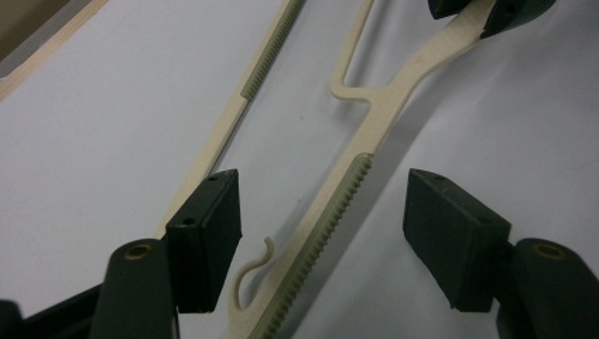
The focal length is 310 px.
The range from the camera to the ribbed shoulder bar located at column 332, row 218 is 4.6 in.
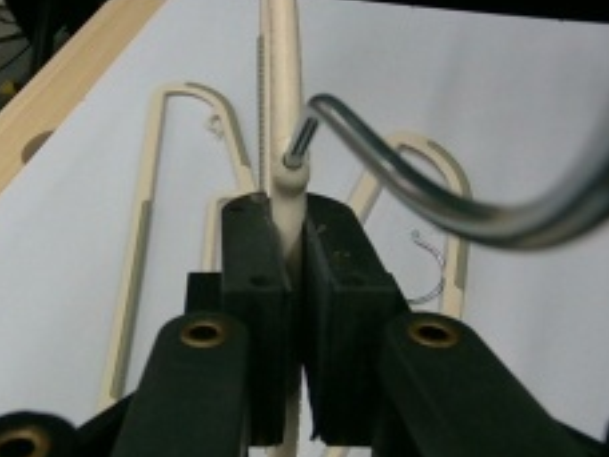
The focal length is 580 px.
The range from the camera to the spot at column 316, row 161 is 17.3 in.
